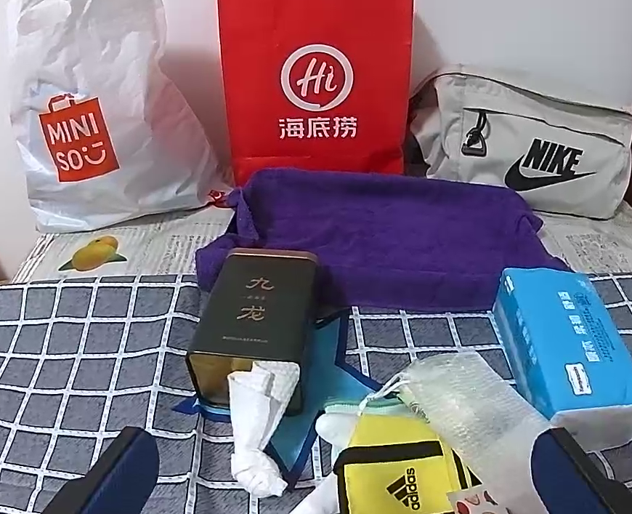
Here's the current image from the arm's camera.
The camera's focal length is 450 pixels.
What's the distance from my viewpoint to the spot at (x=245, y=400)?

0.272 meters

What's the distance from my viewpoint to the spot at (x=443, y=491)?

0.222 meters

What's the distance from my viewpoint to the spot at (x=112, y=254)?

0.485 meters

